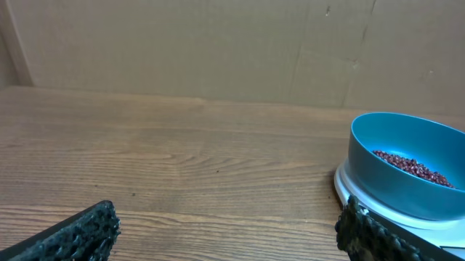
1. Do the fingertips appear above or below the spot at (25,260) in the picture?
Above.
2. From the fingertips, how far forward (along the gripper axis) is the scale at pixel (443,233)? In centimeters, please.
~11.8 cm.
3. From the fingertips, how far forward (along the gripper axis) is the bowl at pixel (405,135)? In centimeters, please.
~24.8 cm.
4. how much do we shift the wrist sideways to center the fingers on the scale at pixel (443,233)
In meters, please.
Right 0.240 m.
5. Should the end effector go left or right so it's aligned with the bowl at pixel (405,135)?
Right.
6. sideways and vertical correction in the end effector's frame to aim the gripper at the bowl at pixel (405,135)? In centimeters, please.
Right 26.3 cm; down 9.1 cm.
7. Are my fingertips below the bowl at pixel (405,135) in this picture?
Yes.
